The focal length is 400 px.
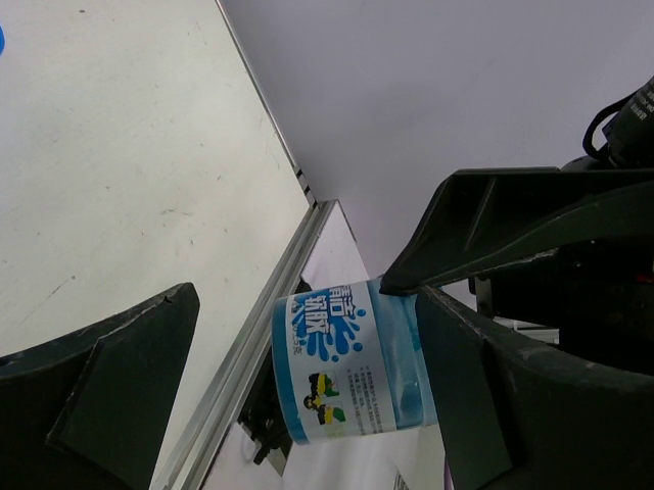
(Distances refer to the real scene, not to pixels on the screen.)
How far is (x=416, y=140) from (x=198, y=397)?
0.437 m

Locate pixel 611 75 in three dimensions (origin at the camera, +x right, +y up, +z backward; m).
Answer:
(0.341, 0.203, -0.462)

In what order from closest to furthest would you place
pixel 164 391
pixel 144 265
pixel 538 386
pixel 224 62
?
1. pixel 538 386
2. pixel 164 391
3. pixel 144 265
4. pixel 224 62

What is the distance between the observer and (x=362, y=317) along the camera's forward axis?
154mm

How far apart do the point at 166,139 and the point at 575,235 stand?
0.325m

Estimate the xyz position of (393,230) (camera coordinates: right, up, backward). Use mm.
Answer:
(128, 32, -689)

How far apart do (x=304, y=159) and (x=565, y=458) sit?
0.601 m

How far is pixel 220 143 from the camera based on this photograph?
16.75 inches

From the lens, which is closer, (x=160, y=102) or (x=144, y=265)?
(x=144, y=265)

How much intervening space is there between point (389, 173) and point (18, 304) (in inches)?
19.73

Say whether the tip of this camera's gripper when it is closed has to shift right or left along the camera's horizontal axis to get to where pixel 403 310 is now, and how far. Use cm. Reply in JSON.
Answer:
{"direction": "right", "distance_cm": 3.7}

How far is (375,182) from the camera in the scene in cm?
63.3

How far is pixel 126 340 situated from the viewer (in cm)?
9.8

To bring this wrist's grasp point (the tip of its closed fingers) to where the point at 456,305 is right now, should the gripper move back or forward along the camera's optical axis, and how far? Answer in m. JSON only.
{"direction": "back", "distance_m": 0.032}

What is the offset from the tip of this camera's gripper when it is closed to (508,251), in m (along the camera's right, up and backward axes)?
(0.080, 0.016, -0.007)

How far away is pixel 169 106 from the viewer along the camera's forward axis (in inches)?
14.40

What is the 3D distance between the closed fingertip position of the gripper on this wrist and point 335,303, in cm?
1.7

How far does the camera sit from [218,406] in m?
0.370

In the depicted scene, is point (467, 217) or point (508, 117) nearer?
point (467, 217)

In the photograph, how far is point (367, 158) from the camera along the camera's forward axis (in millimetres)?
610

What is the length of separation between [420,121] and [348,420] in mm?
487

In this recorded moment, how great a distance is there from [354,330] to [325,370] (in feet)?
0.059

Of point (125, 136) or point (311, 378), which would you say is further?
point (125, 136)

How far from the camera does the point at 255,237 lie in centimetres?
46.1

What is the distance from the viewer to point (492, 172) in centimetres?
19.1

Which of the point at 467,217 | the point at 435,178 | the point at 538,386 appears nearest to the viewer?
the point at 538,386

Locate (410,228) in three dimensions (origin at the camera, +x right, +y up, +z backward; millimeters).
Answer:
(154, 35, -678)
